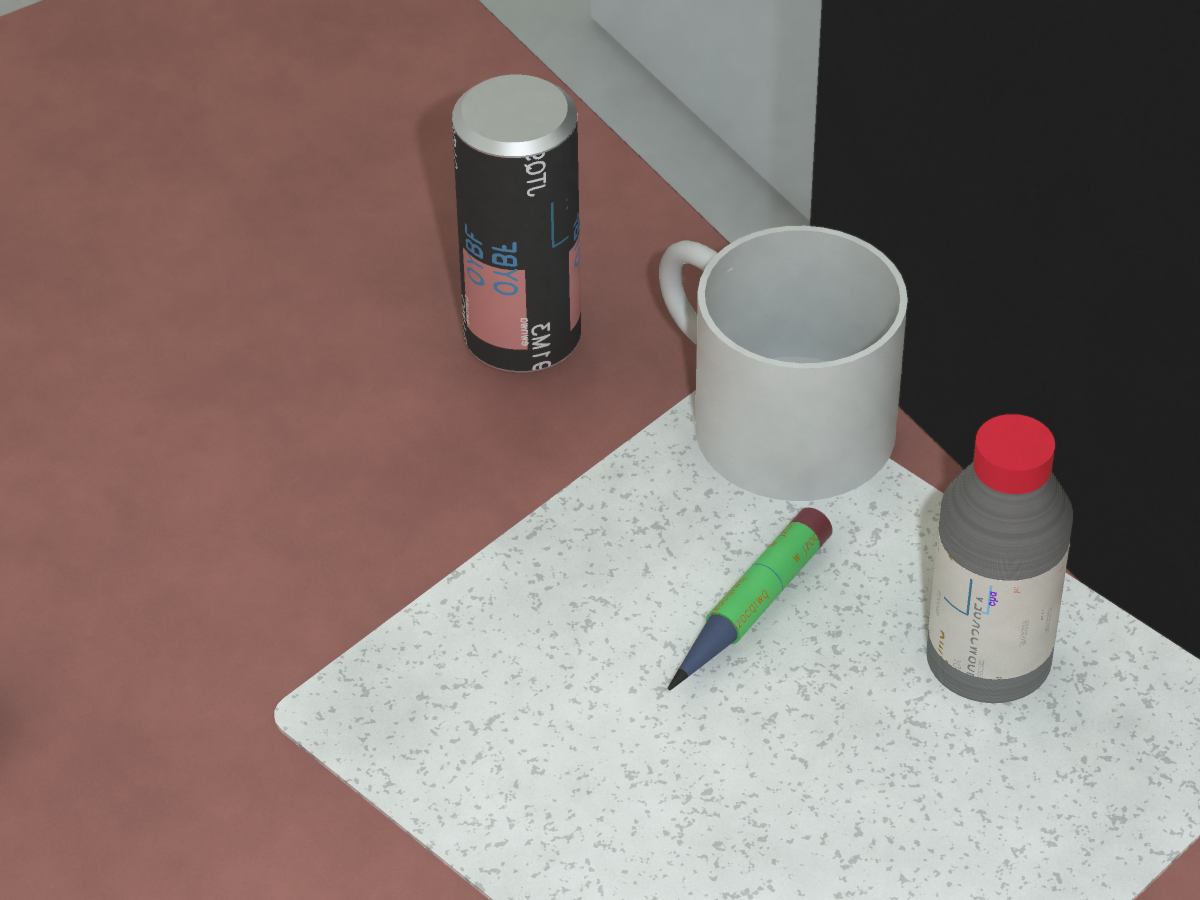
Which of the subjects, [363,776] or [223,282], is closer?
[363,776]

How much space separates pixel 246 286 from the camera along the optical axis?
144.4cm

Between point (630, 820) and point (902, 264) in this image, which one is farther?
point (902, 264)

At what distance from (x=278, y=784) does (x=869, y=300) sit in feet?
1.094

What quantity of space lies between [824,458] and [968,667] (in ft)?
0.403

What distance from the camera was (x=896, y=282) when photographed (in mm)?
1323

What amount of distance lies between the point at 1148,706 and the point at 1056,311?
0.641m

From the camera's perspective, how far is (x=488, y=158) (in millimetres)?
1310

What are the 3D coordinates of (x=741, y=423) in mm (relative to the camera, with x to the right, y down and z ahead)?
(60, -11, 1321)

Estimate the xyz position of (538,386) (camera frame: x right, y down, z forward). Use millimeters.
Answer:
(-27, -28, 1396)

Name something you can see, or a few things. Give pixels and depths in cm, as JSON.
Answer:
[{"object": "bottle", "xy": [1000, 565], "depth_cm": 120.5}, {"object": "mug", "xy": [794, 320], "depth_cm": 138.4}]

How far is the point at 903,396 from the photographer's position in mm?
2080

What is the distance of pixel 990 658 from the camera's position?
4.083ft

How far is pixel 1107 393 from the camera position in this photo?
6.109 ft

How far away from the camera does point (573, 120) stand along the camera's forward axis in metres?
1.321

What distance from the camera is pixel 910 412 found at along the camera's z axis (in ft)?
6.827

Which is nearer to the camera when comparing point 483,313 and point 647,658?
point 647,658

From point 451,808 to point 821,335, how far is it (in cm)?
29.3
